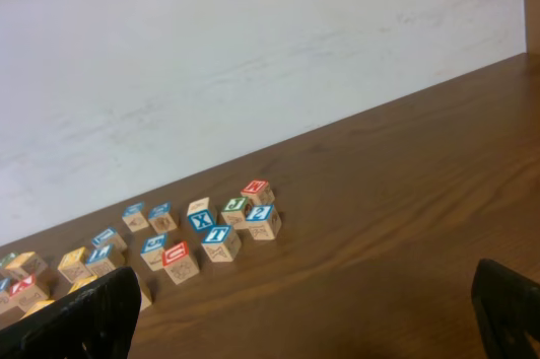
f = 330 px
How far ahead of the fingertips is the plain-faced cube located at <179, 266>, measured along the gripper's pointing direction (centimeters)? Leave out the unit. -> 21.7
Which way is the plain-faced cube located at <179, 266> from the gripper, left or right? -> left
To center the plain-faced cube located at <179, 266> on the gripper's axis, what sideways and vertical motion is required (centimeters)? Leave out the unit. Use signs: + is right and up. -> -13.5, -17.3
